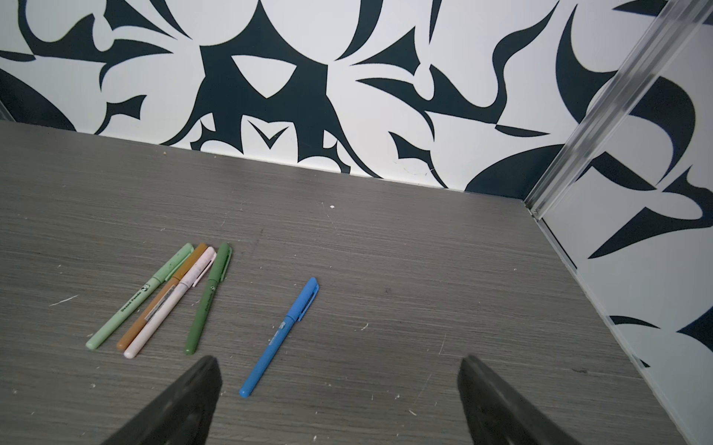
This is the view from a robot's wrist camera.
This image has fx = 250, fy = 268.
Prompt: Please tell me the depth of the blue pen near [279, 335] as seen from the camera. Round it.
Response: About 27 centimetres.

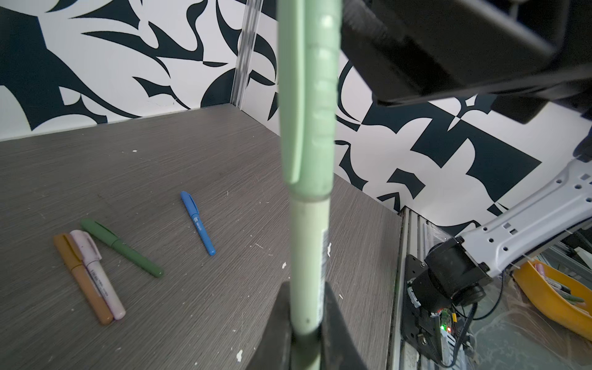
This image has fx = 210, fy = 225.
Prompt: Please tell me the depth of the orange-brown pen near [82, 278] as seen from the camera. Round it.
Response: About 25 centimetres.

